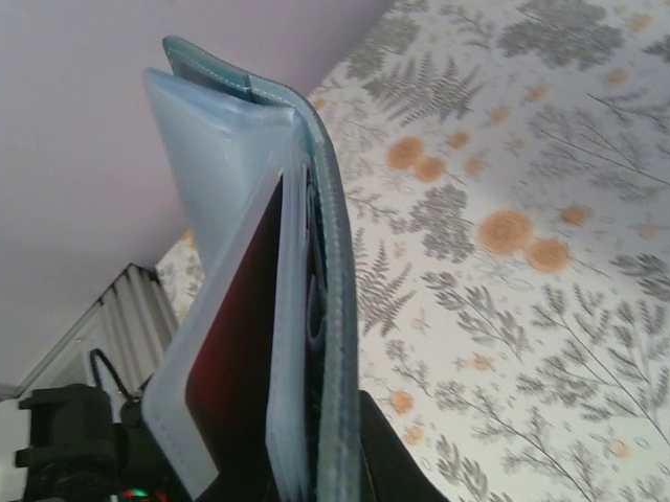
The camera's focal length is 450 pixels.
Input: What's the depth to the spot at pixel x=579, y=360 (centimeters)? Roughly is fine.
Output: 31 cm
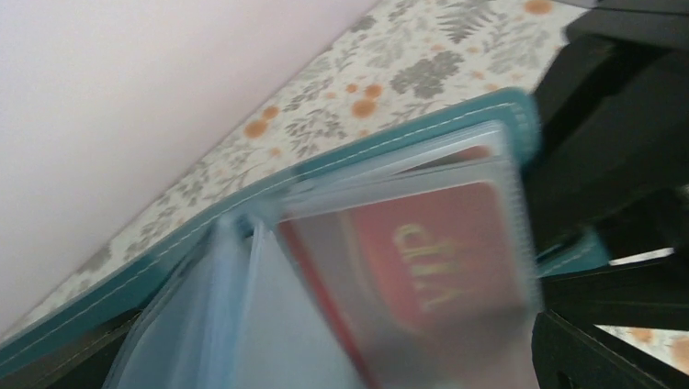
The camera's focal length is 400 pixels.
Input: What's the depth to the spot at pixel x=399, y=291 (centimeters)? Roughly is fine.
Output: 10 cm
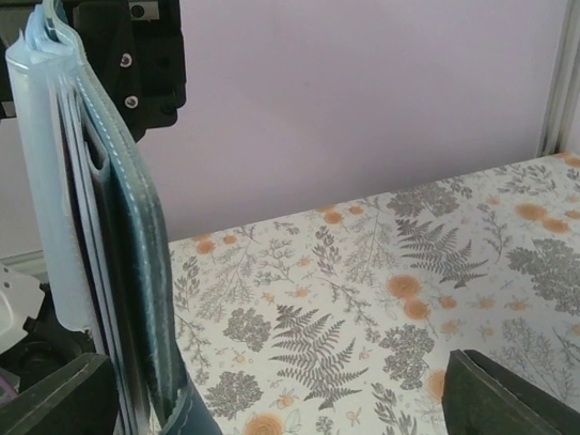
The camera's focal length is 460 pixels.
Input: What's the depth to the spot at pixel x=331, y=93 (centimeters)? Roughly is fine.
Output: 68 cm
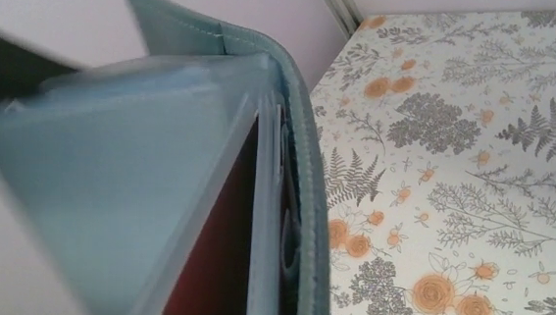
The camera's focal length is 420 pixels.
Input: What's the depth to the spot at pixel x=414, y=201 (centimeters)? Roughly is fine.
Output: 48 cm
